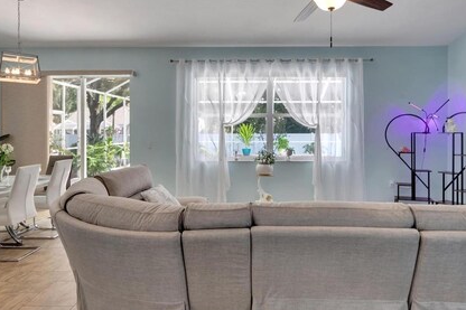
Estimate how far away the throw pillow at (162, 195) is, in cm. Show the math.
Edges: (141, 196), (179, 201)
True size ≈ 32.7 cm
Size in pixels = √((179 − 141)² + (201 − 196)²) = 38 px
Focal length ≈ 300 px
Distance from the camera = focal length × true size ÷ size in pixels = 300 × 32.7 ÷ 38 = 258.2 cm
